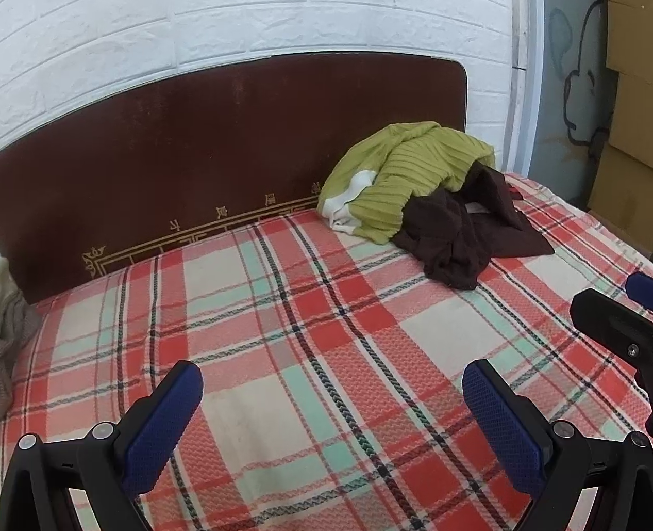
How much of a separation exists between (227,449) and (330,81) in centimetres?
44.9

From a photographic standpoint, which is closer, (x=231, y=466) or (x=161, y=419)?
(x=161, y=419)

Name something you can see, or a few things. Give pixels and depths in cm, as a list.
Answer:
- crumpled green ribbed garment (409, 166): 39.9 cm
- dark brown garment (460, 234): 35.0 cm
- dark wooden headboard (228, 140): 39.1 cm
- plaid bedspread (280, 322): 31.0 cm

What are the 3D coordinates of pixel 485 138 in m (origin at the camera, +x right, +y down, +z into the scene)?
(0.348, -0.282, 0.600)

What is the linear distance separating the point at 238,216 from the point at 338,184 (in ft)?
0.502

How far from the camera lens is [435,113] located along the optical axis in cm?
48.2

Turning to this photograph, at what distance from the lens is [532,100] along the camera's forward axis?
1.815 feet

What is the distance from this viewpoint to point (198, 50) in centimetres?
32.6

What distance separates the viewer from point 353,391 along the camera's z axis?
0.245m

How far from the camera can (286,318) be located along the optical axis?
1.027 feet

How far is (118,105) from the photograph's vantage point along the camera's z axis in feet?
0.988

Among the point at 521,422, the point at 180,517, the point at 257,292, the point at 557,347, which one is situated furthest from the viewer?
the point at 257,292

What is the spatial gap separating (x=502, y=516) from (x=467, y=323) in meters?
0.187

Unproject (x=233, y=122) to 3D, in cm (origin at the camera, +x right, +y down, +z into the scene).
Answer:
(-12.4, -18.9, 38.0)

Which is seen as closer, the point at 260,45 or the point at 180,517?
the point at 180,517

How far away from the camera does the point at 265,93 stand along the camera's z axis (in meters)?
0.375

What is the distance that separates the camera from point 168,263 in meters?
0.389

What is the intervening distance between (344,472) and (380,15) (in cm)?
58.0
